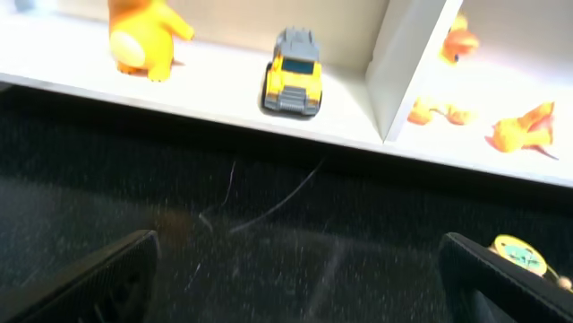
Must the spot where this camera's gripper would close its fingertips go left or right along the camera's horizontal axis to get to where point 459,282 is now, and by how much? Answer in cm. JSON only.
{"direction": "right", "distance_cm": 5.0}

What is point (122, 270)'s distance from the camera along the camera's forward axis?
8.1 centimetres

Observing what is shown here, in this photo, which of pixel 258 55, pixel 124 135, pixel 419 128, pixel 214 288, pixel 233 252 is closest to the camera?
pixel 214 288

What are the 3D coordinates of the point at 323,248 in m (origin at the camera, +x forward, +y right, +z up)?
(0.306, 0.046, -0.091)

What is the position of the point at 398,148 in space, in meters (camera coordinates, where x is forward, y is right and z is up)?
(0.313, 0.128, 0.015)

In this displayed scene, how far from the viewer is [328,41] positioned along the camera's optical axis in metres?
0.43

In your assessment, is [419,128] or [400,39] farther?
[419,128]

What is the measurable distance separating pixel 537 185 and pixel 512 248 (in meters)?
0.20

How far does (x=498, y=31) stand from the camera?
1.216ft

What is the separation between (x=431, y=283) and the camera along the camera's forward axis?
11.55 inches

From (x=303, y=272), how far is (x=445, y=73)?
0.935 feet

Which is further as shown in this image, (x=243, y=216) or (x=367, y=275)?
(x=243, y=216)

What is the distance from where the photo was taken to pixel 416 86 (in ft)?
0.90

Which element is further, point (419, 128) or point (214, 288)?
point (419, 128)

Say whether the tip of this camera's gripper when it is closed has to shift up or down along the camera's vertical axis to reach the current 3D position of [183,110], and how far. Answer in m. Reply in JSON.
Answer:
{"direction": "up", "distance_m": 0.090}

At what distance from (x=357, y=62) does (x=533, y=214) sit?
1.089ft

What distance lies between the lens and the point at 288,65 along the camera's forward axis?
11.55 inches

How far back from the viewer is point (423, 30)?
0.867 ft

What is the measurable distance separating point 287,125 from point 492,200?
0.33 m

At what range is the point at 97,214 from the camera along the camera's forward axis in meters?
0.29

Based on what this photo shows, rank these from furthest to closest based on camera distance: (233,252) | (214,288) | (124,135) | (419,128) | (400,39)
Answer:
(124,135), (419,128), (400,39), (233,252), (214,288)

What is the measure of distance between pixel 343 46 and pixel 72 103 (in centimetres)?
41.3

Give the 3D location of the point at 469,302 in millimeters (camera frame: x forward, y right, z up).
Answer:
(77, 51, -38)

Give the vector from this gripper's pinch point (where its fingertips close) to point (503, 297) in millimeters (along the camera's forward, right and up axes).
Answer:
(-33, 49, 6)

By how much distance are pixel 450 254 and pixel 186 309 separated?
22.0cm

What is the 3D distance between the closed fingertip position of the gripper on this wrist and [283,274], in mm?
193

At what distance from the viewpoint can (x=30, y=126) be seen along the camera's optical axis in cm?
37.9
